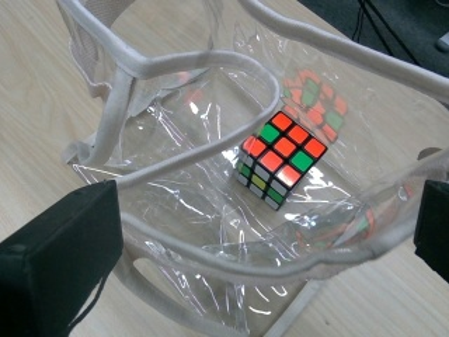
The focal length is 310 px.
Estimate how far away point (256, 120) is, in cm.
33.2
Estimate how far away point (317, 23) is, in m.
0.423
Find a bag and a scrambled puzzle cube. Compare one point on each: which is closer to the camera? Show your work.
Bag: at (246, 124), depth ≈ 32.9 cm
Scrambled puzzle cube: at (281, 150), depth ≈ 26.1 cm
Compare the depths: 26.1 < 32.9
Closer: scrambled puzzle cube
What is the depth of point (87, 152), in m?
0.294
